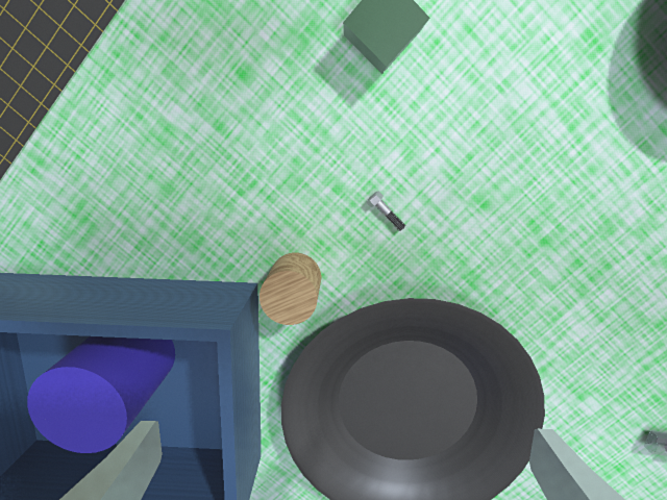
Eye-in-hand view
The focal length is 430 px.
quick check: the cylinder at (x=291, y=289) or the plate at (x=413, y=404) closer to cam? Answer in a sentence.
That would be the cylinder.
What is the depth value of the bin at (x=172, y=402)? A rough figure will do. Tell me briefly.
0.26 meters or so.
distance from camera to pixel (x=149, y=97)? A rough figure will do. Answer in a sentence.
The camera is 0.22 meters from pixel (x=149, y=97).
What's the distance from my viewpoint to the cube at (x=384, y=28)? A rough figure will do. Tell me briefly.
0.18 meters, roughly.
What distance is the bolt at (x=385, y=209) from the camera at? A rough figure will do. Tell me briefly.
Roughly 0.22 meters.
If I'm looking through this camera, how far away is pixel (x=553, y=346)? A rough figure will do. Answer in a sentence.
I'd say 0.25 meters.
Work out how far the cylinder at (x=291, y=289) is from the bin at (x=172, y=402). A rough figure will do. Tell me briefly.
Roughly 0.12 meters.
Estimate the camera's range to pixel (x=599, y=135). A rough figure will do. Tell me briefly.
About 0.22 meters from the camera.
